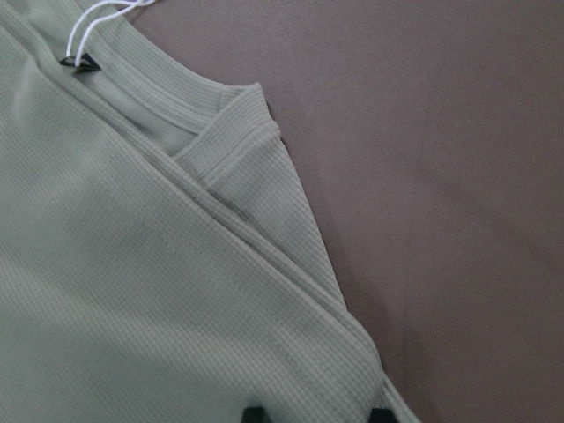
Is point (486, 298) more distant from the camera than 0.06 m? Yes
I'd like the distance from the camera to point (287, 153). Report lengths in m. 0.176
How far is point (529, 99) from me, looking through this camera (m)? 0.160
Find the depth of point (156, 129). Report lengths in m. 0.191
